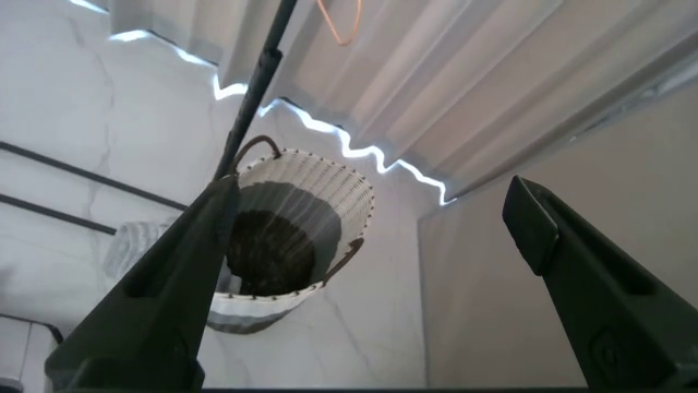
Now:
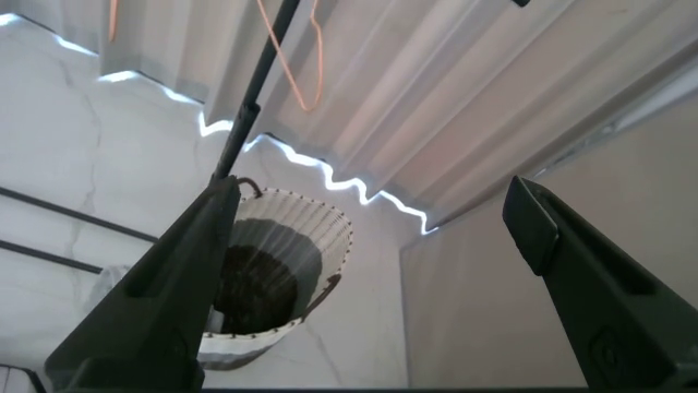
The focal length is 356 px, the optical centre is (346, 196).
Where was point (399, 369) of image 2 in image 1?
[416, 339]
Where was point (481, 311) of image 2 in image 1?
[503, 282]
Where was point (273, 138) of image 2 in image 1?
[289, 103]
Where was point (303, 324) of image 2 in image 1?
[323, 289]
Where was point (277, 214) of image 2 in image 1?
[296, 177]
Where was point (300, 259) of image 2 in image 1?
[318, 224]
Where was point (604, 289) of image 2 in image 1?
on the gripper
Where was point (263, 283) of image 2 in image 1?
[280, 249]
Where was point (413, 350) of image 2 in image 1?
[430, 320]
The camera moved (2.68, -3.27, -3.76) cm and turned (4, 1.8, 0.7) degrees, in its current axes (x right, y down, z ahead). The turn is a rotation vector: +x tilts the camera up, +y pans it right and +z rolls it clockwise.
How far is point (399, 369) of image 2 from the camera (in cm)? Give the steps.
Match in image 1: (416, 339)
Lens distortion: small
Without the rotation = (416, 339) rotated by (-4, -1.8, -0.7) degrees = (408, 367)
Disparity in x = 408 - 399 = 9 px, too small to triangulate
Estimated depth ~ 131.6 cm
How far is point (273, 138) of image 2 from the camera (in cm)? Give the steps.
Match in image 1: (289, 103)
Lens distortion: small
Without the rotation = (289, 103) rotated by (-4, -1.8, -0.7) degrees = (277, 129)
Disparity in y = 129 - 138 = -9 px, too small to triangulate
Estimated depth ~ 156.7 cm
